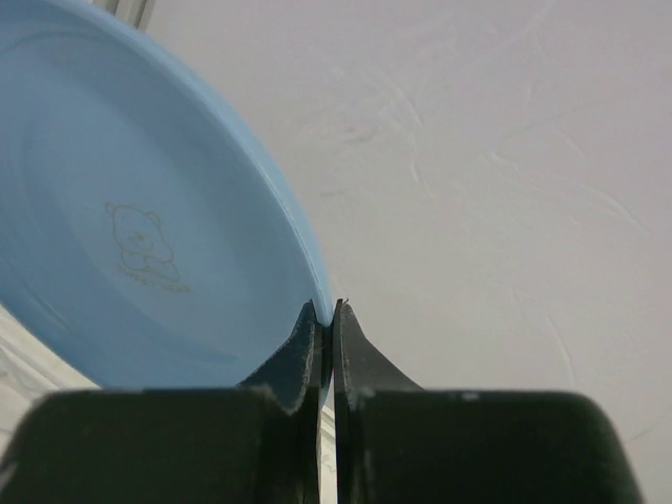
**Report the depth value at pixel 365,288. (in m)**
0.424 metres

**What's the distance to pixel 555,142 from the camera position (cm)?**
28.8 centimetres

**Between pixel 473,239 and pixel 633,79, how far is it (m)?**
0.154 metres

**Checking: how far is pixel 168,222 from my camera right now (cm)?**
16.8 centimetres

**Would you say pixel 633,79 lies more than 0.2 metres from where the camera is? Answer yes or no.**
yes

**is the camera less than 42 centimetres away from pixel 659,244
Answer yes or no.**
yes

